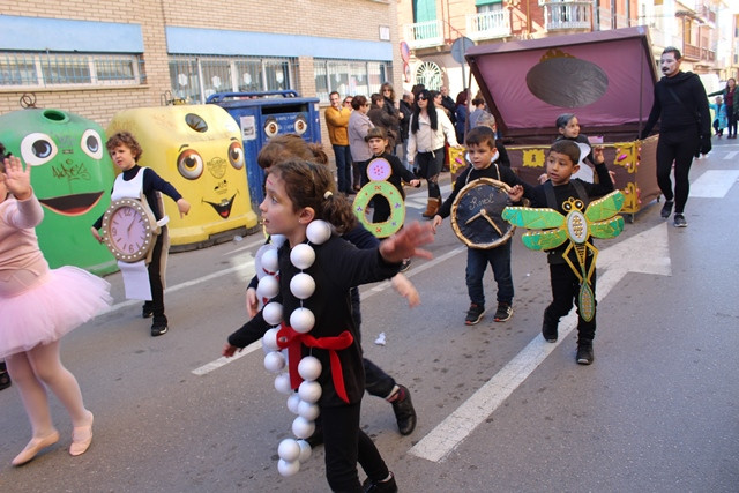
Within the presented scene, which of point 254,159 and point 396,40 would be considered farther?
point 396,40

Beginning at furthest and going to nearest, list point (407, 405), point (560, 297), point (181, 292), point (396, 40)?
1. point (396, 40)
2. point (181, 292)
3. point (560, 297)
4. point (407, 405)

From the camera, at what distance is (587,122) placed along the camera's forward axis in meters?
9.84

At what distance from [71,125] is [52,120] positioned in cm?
19

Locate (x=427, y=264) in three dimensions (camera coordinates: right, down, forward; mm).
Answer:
(639, 202, 7145)

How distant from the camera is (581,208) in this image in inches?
166

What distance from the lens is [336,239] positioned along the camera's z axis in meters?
2.49

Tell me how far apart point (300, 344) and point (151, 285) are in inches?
132

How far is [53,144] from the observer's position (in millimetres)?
7066

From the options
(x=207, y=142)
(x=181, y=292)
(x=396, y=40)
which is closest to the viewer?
(x=181, y=292)

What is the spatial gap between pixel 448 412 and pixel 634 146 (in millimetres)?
5725

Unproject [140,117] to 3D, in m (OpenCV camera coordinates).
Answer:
(-3.02, -1.70, 8.59)

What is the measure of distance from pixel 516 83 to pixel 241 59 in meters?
7.94

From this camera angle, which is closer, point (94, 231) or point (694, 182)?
point (94, 231)

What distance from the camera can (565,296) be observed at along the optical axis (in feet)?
14.3

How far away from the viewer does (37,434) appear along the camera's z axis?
3.59 meters

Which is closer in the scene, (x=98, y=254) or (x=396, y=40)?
(x=98, y=254)

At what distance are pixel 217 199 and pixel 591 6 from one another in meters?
33.0

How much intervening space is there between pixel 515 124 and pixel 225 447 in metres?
8.16

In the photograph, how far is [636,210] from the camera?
830 cm

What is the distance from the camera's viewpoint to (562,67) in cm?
934

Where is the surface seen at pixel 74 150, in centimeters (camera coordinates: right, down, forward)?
(-328, -107, 725)

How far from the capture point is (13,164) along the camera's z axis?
3029 mm
